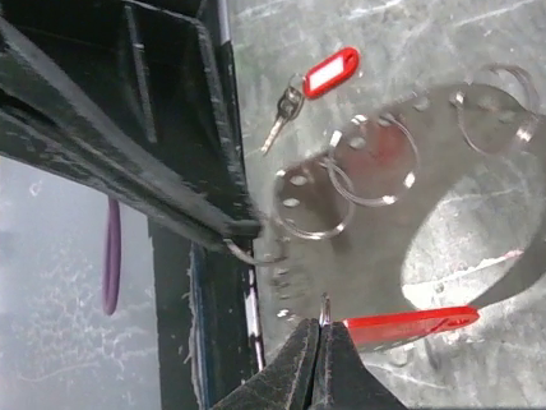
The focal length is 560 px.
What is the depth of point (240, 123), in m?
0.437
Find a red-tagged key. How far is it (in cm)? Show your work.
Pixel: (329, 74)
Opposite edges: (302, 91), (358, 55)
Size in the image = √((358 - 302)² + (91 - 55)²) = 67 px
True size ≈ 4.8 cm
Depth = focal length · true size / size in the image = 560 · 4.8 / 67 = 40.1 cm
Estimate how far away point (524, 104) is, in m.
0.284
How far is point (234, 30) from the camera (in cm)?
46.4
